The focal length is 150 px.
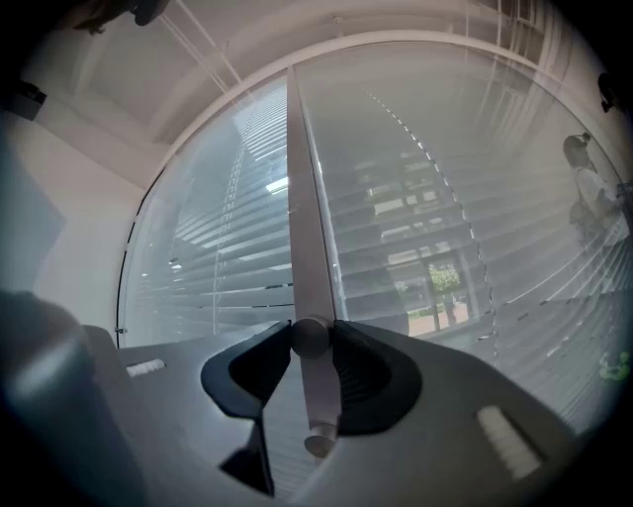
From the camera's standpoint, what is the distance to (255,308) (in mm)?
174

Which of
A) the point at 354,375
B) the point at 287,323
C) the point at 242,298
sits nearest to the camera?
the point at 354,375

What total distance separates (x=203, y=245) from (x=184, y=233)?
118 mm

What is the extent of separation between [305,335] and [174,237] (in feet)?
1.448

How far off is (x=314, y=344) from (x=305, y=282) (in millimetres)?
48

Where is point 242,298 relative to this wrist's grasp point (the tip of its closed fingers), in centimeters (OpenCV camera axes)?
(-8.7, 1.4, 7.8)

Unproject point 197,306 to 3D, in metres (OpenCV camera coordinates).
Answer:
(-0.202, 0.101, 0.215)

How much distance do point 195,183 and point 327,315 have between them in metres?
0.506

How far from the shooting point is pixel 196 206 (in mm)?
309

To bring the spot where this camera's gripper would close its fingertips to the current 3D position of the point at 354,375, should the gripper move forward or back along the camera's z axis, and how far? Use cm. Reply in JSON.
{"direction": "back", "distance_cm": 3.9}

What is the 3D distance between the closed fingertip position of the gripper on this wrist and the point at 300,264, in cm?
4.4

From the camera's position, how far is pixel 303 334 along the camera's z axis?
9.9 centimetres

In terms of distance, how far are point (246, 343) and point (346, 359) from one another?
59 mm

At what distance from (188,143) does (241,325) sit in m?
1.164

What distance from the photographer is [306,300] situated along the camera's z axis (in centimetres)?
11.8

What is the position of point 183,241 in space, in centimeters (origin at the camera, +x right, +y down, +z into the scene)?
(-30.4, -1.8, 28.9)

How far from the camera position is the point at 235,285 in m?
0.195

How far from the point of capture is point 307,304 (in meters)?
0.117

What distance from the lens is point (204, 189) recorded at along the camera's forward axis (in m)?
0.319

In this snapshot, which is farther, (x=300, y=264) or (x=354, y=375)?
(x=300, y=264)

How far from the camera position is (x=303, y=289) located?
0.121 m

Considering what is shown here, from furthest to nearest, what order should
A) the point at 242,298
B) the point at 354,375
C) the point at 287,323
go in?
the point at 242,298, the point at 287,323, the point at 354,375

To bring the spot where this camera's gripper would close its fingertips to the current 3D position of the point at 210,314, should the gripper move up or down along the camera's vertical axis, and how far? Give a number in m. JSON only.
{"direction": "down", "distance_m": 0.051}

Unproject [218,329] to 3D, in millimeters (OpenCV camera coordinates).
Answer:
(-140, 119, 185)

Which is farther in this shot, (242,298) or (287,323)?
(242,298)

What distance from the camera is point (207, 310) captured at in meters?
0.204
